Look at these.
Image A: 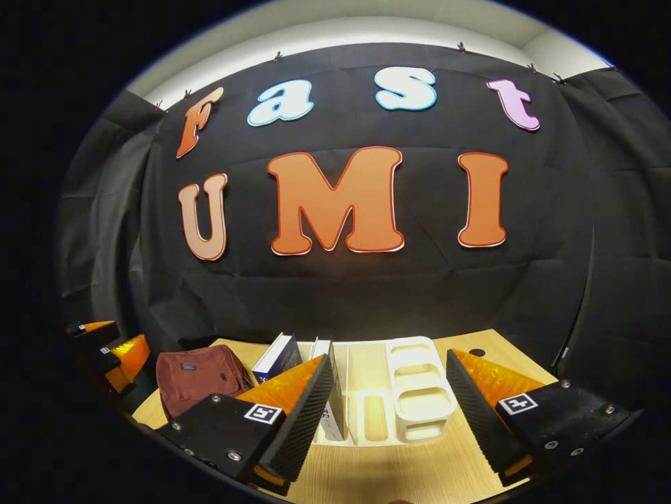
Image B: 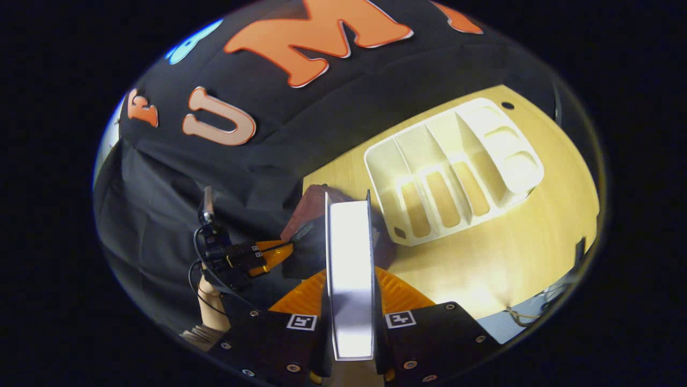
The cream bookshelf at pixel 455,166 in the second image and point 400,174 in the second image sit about 16.6 centimeters from each other.
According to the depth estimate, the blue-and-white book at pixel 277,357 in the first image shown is 34.1 centimeters from the camera.
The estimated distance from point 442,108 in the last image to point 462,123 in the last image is 26.4 centimeters.
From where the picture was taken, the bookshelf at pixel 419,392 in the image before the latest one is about 30.9 centimeters away.
